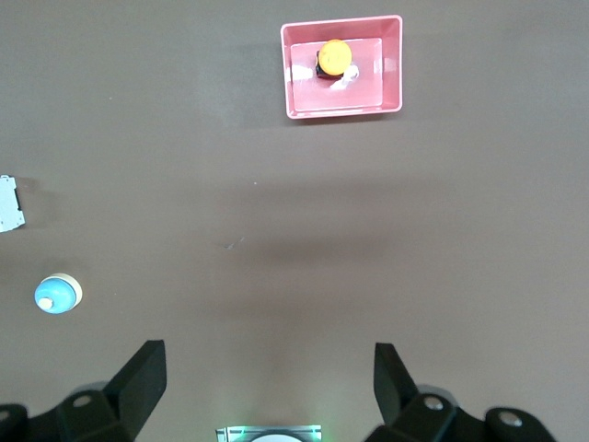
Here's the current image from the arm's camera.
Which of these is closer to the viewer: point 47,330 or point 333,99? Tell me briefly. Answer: Going with point 333,99.
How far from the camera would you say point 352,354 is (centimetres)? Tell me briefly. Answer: That's 62.0 centimetres.
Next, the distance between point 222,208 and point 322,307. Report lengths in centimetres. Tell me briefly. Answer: Roughly 23.1 centimetres in a straight line.
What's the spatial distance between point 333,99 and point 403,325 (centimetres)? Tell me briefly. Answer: My estimate is 38.5 centimetres.
